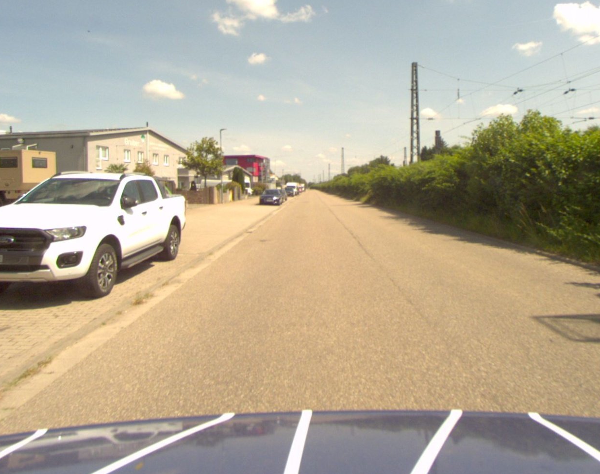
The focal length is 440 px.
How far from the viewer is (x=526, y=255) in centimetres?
946

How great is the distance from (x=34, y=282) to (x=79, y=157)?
38.0m

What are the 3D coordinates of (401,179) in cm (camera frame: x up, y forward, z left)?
(337, 2552, -594)

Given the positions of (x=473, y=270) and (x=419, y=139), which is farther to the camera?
(x=419, y=139)

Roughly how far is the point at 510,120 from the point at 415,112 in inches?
831

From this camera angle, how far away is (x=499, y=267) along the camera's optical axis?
340 inches

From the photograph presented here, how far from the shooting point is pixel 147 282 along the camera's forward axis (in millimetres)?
8175

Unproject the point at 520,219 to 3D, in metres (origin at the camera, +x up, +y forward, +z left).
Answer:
(0.46, 11.07, -5.58)

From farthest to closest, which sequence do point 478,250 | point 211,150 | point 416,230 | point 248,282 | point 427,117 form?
point 211,150 → point 427,117 → point 416,230 → point 478,250 → point 248,282

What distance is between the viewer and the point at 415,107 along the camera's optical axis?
3299 cm

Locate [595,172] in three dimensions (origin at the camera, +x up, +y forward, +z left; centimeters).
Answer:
(132, 883, -605)

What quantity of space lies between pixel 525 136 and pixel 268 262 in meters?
8.42

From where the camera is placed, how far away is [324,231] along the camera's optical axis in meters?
16.2

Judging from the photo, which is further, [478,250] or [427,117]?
[427,117]

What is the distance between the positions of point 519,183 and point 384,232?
4743 millimetres

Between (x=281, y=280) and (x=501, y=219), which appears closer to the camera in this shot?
(x=281, y=280)

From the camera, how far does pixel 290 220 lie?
22270mm

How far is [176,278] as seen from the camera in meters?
8.37

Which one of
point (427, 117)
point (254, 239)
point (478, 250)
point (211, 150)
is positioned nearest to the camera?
point (478, 250)

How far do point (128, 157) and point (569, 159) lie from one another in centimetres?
4278

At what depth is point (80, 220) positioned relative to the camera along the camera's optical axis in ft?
20.9

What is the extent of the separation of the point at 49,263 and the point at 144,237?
7.69ft

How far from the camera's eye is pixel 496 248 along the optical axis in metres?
10.8
